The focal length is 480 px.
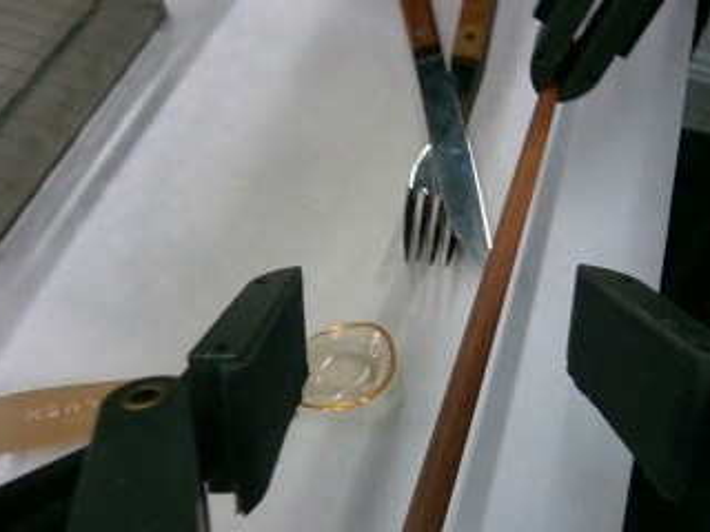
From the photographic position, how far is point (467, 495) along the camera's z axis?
5.78 inches

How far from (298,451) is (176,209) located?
104 millimetres

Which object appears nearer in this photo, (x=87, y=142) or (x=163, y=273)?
(x=163, y=273)

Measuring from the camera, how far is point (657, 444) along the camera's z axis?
0.228 ft

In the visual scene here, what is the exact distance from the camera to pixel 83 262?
0.620 ft

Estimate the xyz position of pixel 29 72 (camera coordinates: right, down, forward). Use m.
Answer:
(-0.114, -0.069, 0.181)

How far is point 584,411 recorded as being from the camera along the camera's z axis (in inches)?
6.05

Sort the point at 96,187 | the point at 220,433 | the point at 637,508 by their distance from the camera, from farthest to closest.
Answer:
the point at 96,187
the point at 637,508
the point at 220,433

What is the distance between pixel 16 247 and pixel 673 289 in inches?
10.65

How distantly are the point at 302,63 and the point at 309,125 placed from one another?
36 millimetres

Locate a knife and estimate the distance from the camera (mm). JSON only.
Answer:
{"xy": [455, 167], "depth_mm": 185}

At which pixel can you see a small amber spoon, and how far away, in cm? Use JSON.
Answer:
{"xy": [345, 366], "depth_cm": 16.6}

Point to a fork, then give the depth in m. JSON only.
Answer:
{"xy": [429, 211], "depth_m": 0.186}

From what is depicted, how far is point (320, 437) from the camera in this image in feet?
0.518

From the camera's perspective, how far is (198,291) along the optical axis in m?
0.181

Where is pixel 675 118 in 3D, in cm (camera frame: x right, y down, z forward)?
(14.2, -6.5, 20.0)

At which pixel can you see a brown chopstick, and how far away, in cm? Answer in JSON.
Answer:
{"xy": [484, 300], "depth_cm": 12.0}

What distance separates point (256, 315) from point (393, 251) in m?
0.107

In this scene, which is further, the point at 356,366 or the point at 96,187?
the point at 96,187

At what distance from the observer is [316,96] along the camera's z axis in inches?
8.47

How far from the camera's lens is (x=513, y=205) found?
5.21 inches
